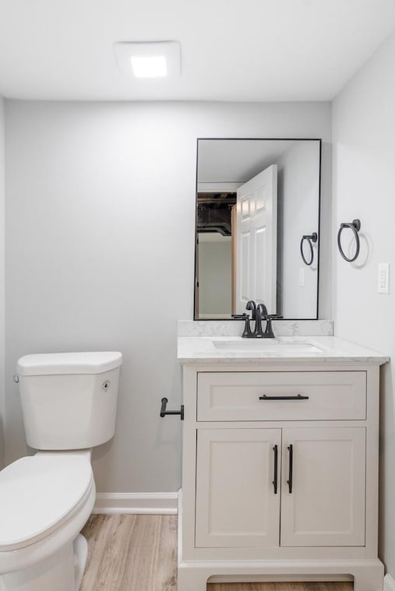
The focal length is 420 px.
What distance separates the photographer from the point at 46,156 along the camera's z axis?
2165 mm

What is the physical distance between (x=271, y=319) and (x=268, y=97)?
45.0 inches

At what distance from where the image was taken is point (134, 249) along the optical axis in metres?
2.19

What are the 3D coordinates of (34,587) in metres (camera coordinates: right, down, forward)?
(-0.53, 0.96, 1.33)

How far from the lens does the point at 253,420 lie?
1610mm

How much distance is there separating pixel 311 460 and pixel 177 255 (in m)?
1.17

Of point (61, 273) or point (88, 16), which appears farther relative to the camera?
point (61, 273)

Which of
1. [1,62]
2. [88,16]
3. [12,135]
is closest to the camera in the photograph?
[88,16]

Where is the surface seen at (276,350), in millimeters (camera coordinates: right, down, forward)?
(364, 258, 1934)

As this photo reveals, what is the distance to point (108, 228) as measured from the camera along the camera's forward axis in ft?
7.17

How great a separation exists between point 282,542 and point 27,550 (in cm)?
95

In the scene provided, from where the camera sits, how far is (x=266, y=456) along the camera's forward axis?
1.61 m

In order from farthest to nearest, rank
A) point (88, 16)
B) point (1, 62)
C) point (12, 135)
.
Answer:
point (12, 135), point (1, 62), point (88, 16)

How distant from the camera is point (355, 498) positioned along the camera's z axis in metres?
1.62

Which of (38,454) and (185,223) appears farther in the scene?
(185,223)

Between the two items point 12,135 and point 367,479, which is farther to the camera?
point 12,135

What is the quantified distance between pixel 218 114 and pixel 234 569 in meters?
2.10

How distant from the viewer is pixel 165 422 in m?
2.21

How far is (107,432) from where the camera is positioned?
6.54ft

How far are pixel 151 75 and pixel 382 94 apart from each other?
99 cm

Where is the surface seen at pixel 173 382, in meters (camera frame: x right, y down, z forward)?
(-0.13, 0.47, 2.21)

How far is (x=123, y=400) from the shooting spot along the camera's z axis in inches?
86.5

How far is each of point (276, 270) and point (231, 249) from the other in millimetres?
264
